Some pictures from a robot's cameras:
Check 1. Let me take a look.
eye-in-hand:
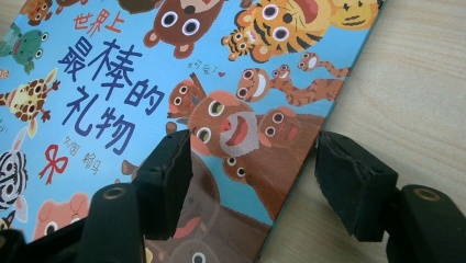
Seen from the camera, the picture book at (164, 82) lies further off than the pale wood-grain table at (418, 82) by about 5.2 centimeters.
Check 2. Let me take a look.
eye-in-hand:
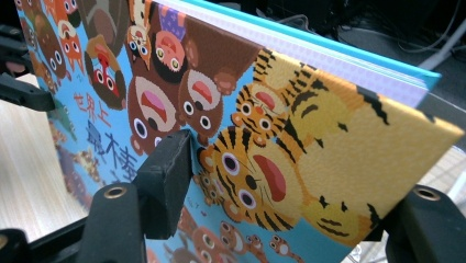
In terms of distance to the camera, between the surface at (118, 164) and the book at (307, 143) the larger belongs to the surface at (118, 164).
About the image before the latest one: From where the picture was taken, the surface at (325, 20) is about 13.1 centimeters away.
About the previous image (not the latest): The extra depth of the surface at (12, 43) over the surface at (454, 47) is 11.7 centimeters.
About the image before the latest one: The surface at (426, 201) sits 6.1 centimeters from the camera.
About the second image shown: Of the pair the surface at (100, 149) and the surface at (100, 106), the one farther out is the surface at (100, 149).
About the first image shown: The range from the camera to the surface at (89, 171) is 16.2 centimeters.
